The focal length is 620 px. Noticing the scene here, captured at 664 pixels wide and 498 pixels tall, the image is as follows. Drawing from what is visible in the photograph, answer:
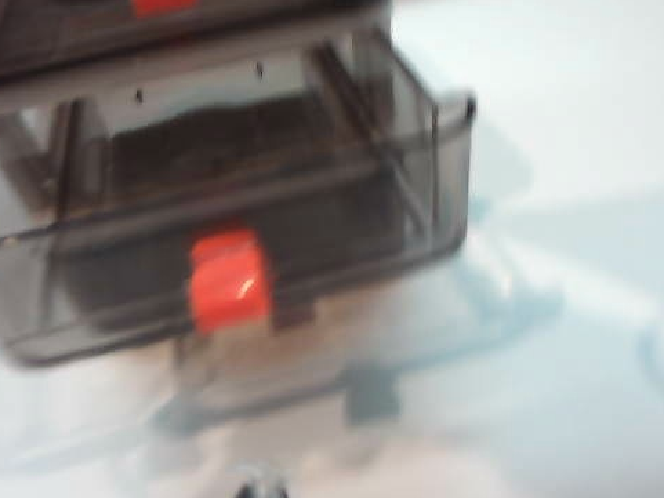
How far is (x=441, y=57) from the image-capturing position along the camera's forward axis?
1.344 feet

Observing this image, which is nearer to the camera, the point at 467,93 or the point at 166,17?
the point at 166,17

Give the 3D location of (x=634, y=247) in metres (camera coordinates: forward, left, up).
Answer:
(0.249, -0.119, 0.000)

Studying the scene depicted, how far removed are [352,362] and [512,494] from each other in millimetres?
70

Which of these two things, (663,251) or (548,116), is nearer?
(663,251)

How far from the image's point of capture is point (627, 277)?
0.24m

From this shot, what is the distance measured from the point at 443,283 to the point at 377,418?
0.221 ft

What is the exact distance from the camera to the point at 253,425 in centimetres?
20.9

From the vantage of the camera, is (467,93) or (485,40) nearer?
(467,93)

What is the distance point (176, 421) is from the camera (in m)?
0.21

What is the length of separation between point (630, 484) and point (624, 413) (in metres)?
0.02

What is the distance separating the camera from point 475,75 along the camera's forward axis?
38.3 centimetres

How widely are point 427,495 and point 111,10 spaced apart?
15.7 cm

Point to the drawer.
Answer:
[191, 137]

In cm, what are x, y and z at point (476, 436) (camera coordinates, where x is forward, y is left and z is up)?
(19.5, -4.5, -5.8)

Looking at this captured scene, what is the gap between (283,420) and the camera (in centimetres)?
21.0

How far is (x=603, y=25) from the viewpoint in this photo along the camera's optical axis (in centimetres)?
41.1

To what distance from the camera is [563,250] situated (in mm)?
253
